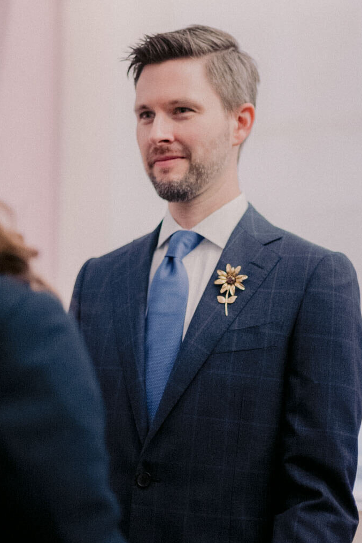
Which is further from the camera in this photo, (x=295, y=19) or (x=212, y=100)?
(x=295, y=19)

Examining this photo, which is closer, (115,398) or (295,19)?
(115,398)

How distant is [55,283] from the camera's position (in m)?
3.41

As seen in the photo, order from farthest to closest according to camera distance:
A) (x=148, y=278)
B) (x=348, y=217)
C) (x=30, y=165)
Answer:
(x=30, y=165) → (x=348, y=217) → (x=148, y=278)

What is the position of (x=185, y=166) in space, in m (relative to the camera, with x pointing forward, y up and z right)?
(1.64, 0.22, 0.01)

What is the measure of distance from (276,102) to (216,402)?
6.18ft

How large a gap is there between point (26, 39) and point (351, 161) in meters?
1.53

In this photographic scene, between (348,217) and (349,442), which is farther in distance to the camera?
(348,217)

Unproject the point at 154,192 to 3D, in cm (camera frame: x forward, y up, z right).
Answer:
(320, 33, -11)

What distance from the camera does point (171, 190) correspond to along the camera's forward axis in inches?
64.1

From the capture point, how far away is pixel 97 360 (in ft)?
5.08

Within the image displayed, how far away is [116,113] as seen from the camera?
11.1 ft

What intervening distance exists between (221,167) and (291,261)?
290 millimetres

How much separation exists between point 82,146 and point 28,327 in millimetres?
2853

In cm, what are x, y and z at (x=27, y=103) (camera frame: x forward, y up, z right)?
(336, 74, -68)

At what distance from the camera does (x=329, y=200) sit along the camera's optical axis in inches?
114

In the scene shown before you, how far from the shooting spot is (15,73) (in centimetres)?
330

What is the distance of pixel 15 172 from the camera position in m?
3.29

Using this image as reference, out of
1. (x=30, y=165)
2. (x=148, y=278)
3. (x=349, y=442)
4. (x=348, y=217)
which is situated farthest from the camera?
(x=30, y=165)

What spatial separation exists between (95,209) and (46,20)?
3.03ft

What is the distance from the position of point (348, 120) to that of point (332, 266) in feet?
5.11

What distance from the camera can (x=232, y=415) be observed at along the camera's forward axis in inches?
54.7

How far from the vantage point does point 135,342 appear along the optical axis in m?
1.50
